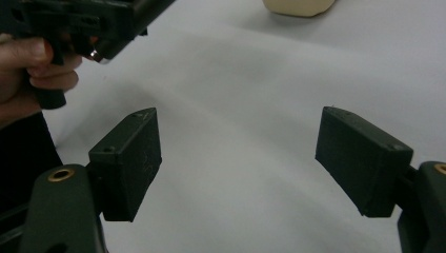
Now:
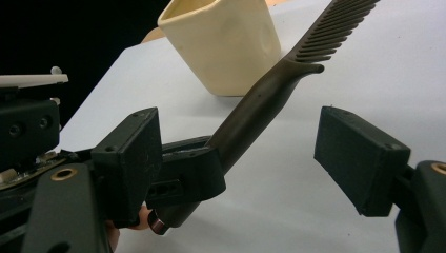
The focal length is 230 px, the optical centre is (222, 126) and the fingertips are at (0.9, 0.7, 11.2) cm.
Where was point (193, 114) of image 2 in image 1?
[240, 26]
